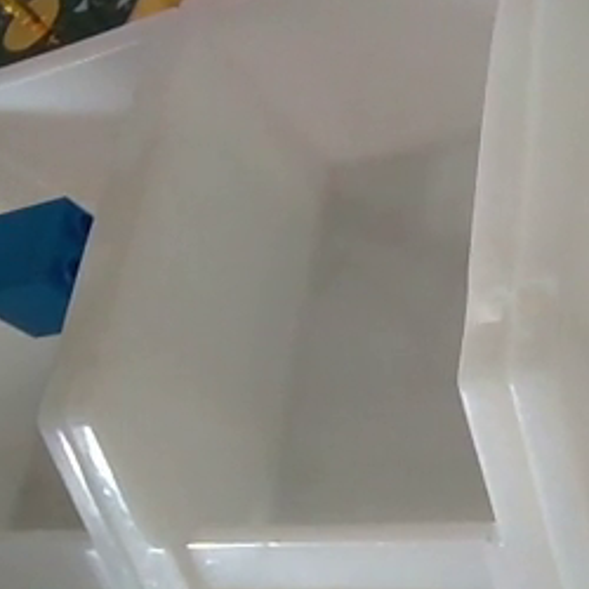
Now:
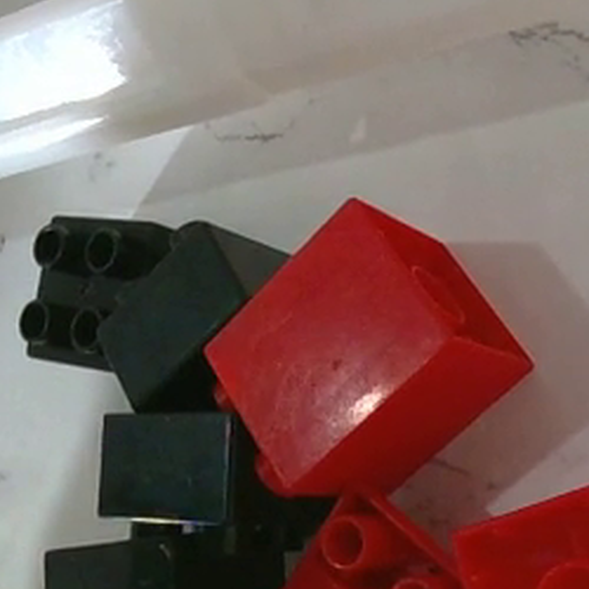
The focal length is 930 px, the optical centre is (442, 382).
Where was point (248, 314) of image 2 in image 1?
out of view
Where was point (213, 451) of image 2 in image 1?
out of view
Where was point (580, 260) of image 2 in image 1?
out of view
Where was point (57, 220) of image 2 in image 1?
out of view
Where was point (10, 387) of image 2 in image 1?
out of view
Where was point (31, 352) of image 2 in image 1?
out of view
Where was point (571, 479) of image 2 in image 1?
out of view
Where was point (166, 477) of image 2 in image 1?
out of view
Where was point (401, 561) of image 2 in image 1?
out of view
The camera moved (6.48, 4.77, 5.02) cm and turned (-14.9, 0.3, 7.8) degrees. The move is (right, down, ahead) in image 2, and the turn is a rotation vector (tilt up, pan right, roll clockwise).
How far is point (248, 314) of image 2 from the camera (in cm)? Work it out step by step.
Match in image 1: out of view, so can't triangulate
Depth by eye: about 15.6 cm
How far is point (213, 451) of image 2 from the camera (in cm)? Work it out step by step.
Match in image 1: out of view, so can't triangulate
Depth by eye: about 15.6 cm
